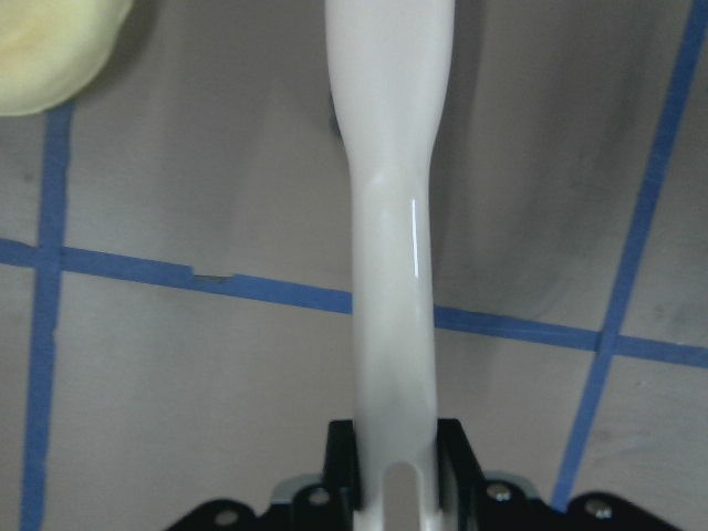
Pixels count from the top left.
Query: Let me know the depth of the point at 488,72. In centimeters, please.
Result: 20.7 cm.
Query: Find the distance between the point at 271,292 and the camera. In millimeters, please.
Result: Roughly 216 mm from the viewpoint.
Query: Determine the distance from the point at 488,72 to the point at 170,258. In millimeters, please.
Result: About 149 mm.
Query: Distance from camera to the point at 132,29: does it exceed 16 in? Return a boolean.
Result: False
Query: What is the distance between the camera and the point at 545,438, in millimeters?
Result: Estimated at 248 mm.
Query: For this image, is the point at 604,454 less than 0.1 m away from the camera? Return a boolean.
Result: False
